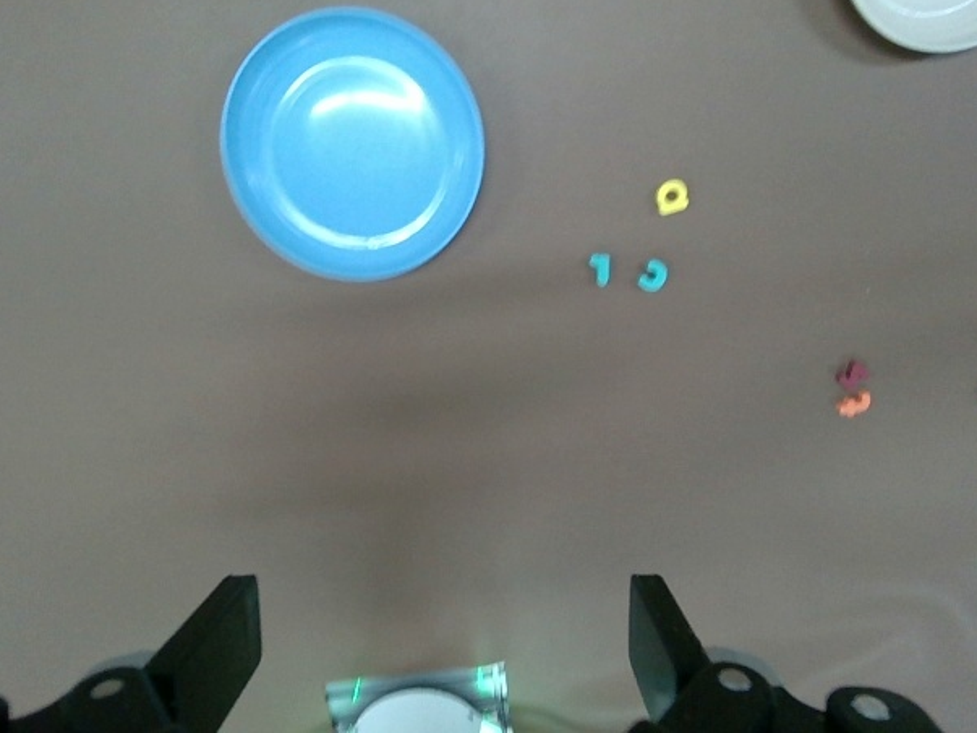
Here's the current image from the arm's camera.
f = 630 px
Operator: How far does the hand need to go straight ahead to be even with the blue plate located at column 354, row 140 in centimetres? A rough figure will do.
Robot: I'd say 35 centimeters.
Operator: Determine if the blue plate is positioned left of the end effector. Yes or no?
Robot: Yes
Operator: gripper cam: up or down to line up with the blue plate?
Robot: Up, as the camera sees it.
